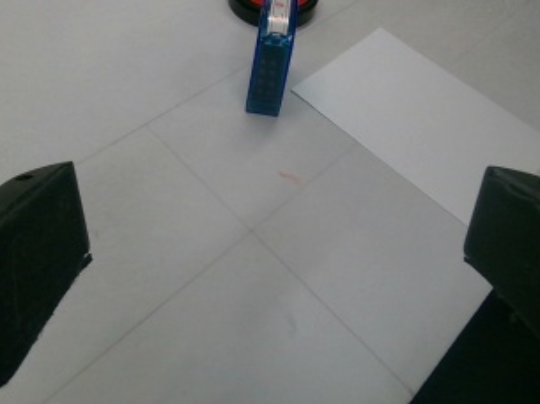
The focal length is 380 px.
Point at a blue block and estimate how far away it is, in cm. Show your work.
Pixel: (270, 73)
Endpoints: (255, 54), (288, 59)
Size in the image = sqrt((288 - 255)^2 + (59 - 54)^2) = 33 px
Real size: about 1.8 cm
Depth = focal length * real size / size in the image = 380 * 1.8 / 33 = 20.7 cm
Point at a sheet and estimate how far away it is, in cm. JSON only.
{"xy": [425, 119], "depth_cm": 25.2}
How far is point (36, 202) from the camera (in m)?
0.071
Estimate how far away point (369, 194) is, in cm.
21.8
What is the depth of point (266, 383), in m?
0.163
